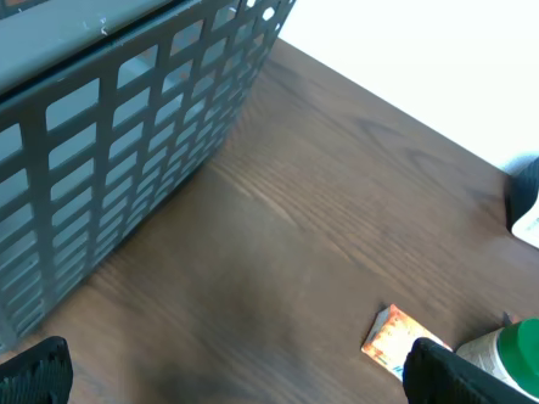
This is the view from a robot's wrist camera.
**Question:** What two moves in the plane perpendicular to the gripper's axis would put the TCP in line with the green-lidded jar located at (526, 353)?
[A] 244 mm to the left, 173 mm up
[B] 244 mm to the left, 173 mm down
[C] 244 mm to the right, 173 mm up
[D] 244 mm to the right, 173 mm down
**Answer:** D

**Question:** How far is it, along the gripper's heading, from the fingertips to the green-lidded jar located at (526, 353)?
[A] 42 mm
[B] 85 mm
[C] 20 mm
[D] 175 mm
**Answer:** D

